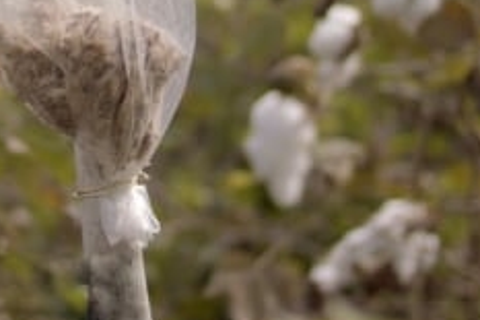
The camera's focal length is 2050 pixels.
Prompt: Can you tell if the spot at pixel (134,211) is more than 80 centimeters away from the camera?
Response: Yep

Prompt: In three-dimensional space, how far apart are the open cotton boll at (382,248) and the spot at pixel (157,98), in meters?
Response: 0.412

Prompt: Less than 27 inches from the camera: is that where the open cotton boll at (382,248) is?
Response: Nope

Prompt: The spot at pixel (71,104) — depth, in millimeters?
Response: 982

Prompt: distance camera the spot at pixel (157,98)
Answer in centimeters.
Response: 99.1

